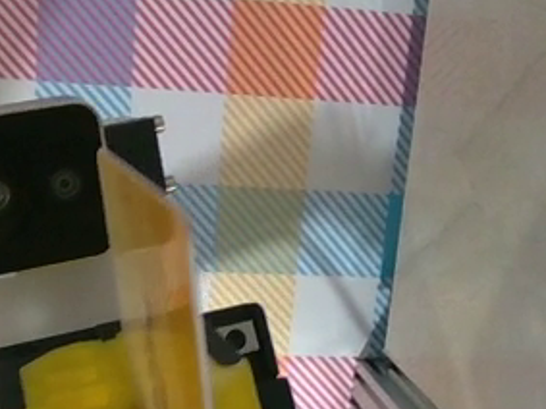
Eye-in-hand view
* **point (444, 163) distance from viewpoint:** 24.8 inches.
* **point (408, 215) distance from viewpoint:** 27.2 inches.
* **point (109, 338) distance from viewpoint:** 7.4 inches.
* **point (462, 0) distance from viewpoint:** 24.2 inches.
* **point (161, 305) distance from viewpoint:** 4.1 inches.
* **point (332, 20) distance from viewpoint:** 28.6 inches.
